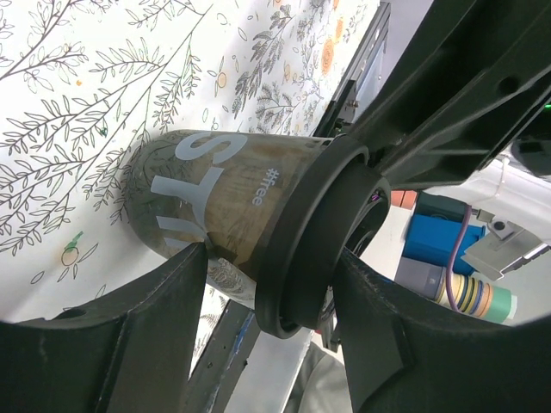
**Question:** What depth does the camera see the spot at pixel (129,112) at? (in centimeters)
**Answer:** The spot at pixel (129,112) sits about 15 cm away.

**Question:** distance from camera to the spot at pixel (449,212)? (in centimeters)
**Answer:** The camera is 259 cm from the spot at pixel (449,212).

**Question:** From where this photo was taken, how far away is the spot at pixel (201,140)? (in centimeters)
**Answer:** The spot at pixel (201,140) sits about 15 cm away.

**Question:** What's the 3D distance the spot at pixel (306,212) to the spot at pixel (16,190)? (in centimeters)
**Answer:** Roughly 10 cm.

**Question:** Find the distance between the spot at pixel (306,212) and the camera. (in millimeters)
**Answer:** Depth: 110 mm.

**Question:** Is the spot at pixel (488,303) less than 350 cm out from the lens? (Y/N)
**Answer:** Y

